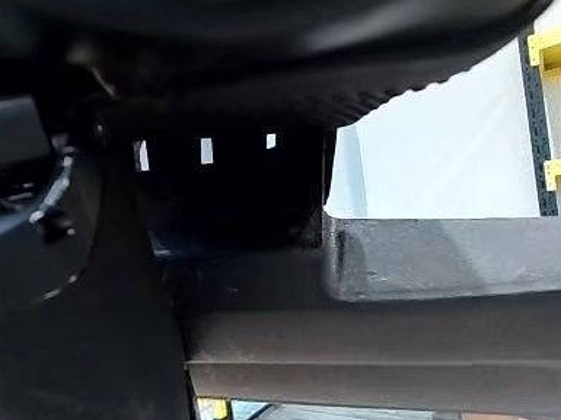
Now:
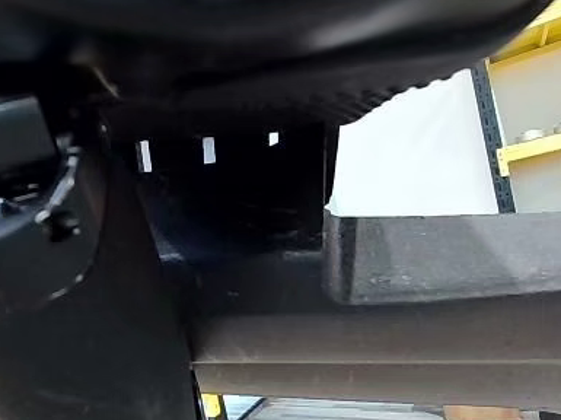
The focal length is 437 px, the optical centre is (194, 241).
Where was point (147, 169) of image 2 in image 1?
on the gripper
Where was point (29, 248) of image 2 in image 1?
on the gripper
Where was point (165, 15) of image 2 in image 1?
on the gripper
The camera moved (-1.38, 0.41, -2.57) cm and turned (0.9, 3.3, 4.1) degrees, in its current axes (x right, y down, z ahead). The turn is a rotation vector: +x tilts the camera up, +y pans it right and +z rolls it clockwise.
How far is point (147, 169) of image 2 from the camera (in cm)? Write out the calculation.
Match in image 1: it moves with the camera, so can't triangulate
Estimated depth ≈ 9.3 cm
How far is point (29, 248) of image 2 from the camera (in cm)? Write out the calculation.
Match in image 1: it moves with the camera, so can't triangulate
Estimated depth ≈ 5.4 cm
